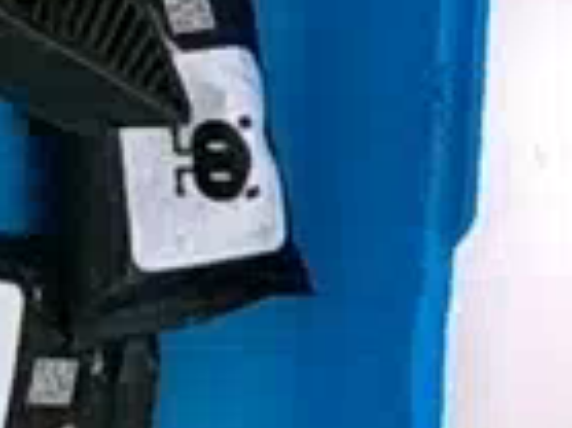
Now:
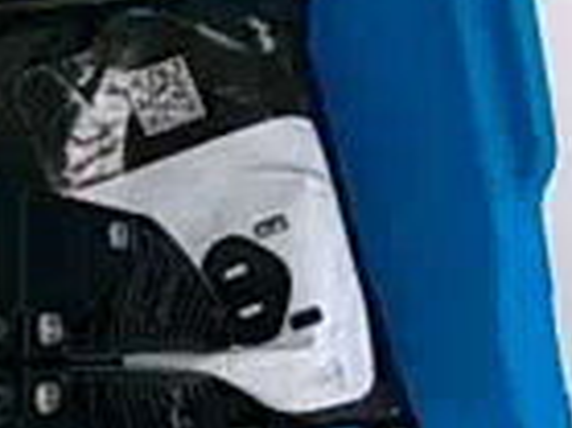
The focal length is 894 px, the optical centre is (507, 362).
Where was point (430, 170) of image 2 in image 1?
[384, 214]
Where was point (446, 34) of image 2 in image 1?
[420, 132]
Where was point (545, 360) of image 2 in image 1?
[435, 356]
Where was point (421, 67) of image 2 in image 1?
[396, 146]
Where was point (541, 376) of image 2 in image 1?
[430, 366]
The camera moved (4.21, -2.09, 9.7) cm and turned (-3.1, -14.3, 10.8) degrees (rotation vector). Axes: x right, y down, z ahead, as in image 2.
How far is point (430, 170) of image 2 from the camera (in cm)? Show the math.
Match in image 1: (384, 214)
Lens distortion: small
Without the rotation = (384, 214) rotated by (3.1, 14.3, -10.8) degrees = (577, 170)
Shift in x = 577 - 430 = 147 px
Pixels from centre = 577 - 507 = 70 px
Depth = (focal length × move right - pixels from centre × move ahead) / shift = (894 × 4.21 - 70 × 9.7) / 147 = (3763.74 - 679) / 147 = 3084.74 / 147 = 21.0 cm
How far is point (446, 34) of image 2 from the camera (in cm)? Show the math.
Match in image 1: (420, 132)
Lens distortion: small
Without the rotation = (420, 132) rotated by (3.1, 14.3, -10.8) degrees = (596, 79)
Shift in x = 596 - 446 = 150 px
Pixels from centre = 596 - 507 = 89 px
Depth = (focal length × move right - pixels from centre × move ahead) / shift = (894 × 4.21 - 89 × 9.7) / 150 = (3763.74 - 863.3) / 150 = 2900.44 / 150 = 19.3 cm
